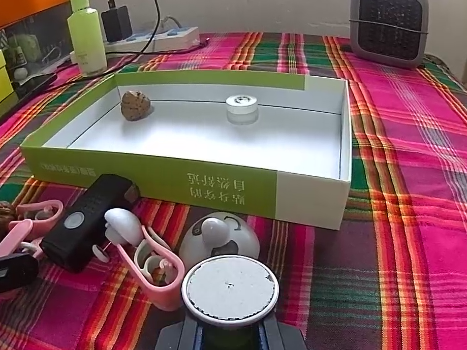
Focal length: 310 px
Query: If the black remote were nudged toward the picture's centre line, which way would it travel, right or left?
a. right
b. left
Result: a
Query: Is it accurate to tell a viewer of this photo that the black remote sits on the right side of the white round lid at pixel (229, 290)?
a. yes
b. no
Result: b
